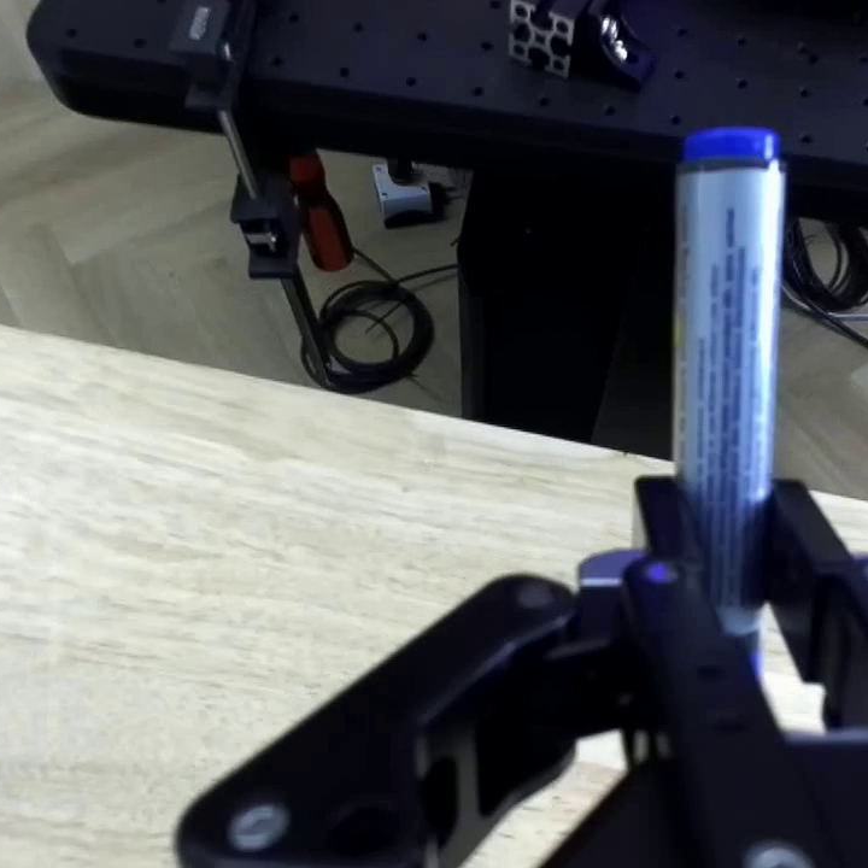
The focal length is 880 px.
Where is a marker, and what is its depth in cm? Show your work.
Location: (731, 191)
Opposite edges: (676, 392), (774, 393)
Size in pixels = sqrt((774 - 676)^2 + (393 - 392)^2) = 98 px
Actual size: about 1.7 cm
Distance from the camera = focal length * actual size / size in pixels = 880 * 1.7 / 98 = 15.3 cm
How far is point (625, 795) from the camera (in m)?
0.090
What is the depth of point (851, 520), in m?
0.405
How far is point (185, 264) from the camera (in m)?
1.249
